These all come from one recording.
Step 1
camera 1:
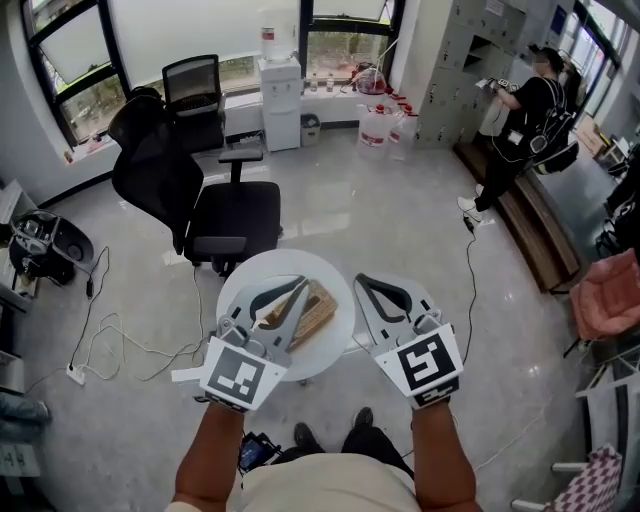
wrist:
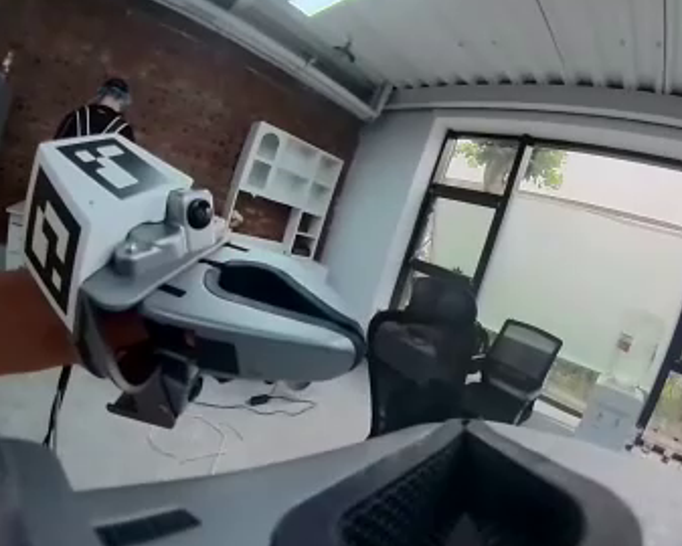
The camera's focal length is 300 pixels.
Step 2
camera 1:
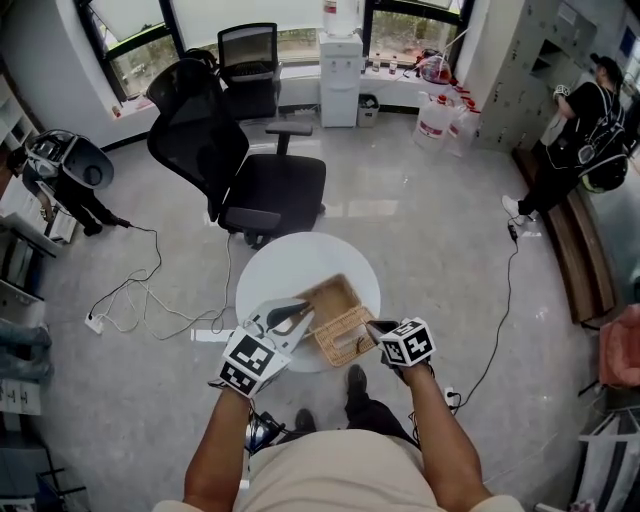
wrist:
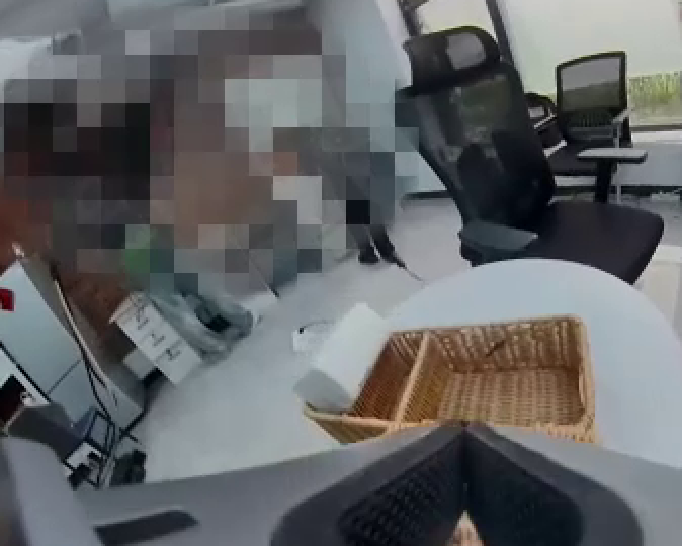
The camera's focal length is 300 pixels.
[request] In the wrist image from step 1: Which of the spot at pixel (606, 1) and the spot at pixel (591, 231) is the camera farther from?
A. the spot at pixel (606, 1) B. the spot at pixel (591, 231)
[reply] B. the spot at pixel (591, 231)
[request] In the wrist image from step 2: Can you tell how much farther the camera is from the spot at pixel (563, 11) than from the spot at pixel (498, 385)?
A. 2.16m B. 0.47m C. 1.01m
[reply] C. 1.01m
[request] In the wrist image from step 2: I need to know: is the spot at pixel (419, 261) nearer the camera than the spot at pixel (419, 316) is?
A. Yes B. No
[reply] B. No
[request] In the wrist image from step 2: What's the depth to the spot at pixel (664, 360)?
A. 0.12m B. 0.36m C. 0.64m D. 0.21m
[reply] D. 0.21m
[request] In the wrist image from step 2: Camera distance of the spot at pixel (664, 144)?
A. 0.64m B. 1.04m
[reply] B. 1.04m
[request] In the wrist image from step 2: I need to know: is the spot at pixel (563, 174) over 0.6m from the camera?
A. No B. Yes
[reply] B. Yes
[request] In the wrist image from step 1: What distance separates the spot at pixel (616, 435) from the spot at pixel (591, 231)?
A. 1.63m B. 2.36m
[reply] A. 1.63m
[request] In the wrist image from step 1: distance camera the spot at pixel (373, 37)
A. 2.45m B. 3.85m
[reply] A. 2.45m
